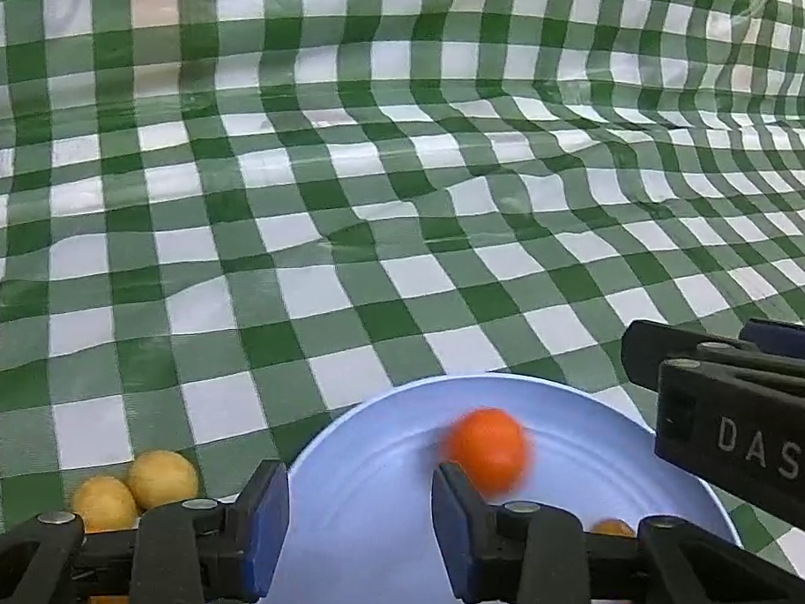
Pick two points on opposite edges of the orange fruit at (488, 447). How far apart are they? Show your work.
Real span ≈ 3.5 cm
Edge pixels: (460, 420), (520, 478)
Apparent span = √((520 - 460)² + (478 - 420)²) = 83 px
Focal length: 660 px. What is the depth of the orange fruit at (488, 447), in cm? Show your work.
Depth = focal length · real span / apparent span = 660 · 3.5 / 83 = 27.8 cm
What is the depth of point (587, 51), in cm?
54.8
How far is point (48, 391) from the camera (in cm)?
27.4
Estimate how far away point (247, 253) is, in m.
0.362
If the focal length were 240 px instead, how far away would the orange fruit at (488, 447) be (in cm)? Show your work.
Depth = focal length · real span / apparent span = 240 · 3.5 / 83 = 10.1 cm
